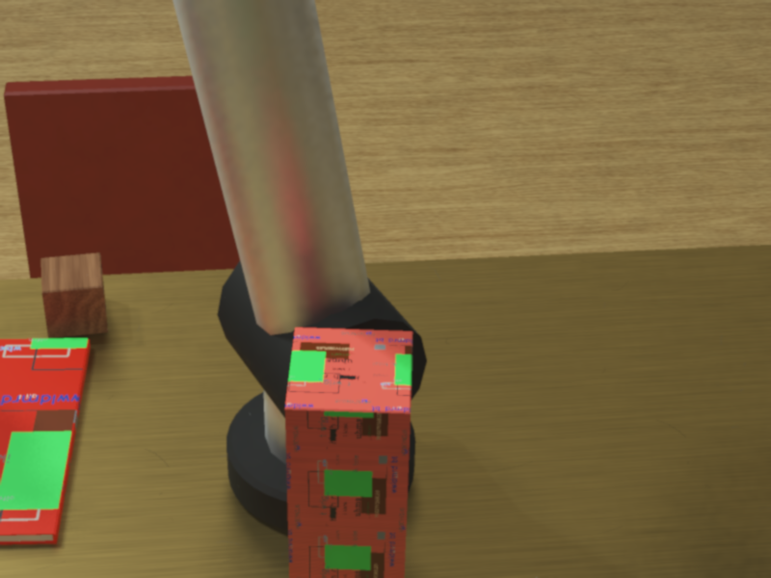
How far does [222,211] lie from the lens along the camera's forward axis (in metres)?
2.533

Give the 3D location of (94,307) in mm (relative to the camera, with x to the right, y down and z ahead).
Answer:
(-226, 15, 1208)

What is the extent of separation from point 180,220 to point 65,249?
19.8cm

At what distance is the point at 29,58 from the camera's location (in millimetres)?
3416

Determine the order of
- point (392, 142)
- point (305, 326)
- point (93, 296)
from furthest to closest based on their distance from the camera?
point (392, 142) → point (93, 296) → point (305, 326)

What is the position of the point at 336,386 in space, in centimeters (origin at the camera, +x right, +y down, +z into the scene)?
(-2.7, 5.5, 86.7)

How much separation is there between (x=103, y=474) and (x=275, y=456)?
0.423ft

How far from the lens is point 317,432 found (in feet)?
2.827

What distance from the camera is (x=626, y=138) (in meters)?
3.190

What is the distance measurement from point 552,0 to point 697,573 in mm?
2809

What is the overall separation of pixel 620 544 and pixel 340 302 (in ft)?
0.860

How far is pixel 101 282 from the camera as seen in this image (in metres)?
1.201

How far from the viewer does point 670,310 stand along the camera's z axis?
1262 millimetres

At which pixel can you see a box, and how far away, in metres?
[348, 452], 0.870 metres

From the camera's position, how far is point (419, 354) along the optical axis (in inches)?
39.61

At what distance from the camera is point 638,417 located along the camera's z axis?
45.51 inches

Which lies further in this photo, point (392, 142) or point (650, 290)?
point (392, 142)

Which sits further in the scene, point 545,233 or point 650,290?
point 545,233
